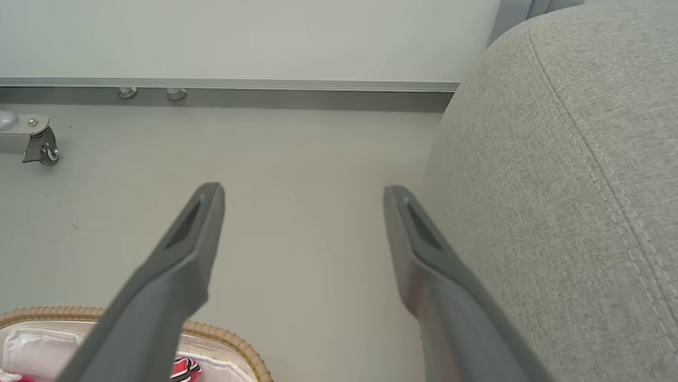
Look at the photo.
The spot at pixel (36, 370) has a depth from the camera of 14 in.
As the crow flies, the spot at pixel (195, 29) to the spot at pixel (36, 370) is 21 in.
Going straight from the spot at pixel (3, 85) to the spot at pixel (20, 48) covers 5 in.
